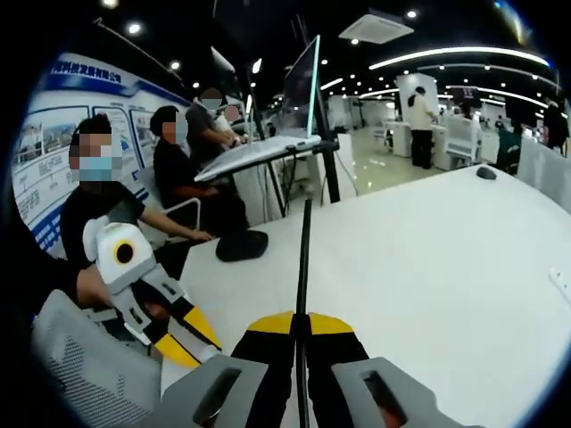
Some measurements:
Out of pixel column 401, row 111 and pixel column 318, row 116, the one further from the camera is pixel column 401, row 111.
The distance between the camera and pixel column 217, row 280 comes out to 27 cm.
From the lens, pixel column 426, row 216 is about 30 cm away.
Seen from the camera, pixel column 410, row 176 lies at a depth of 239 cm.
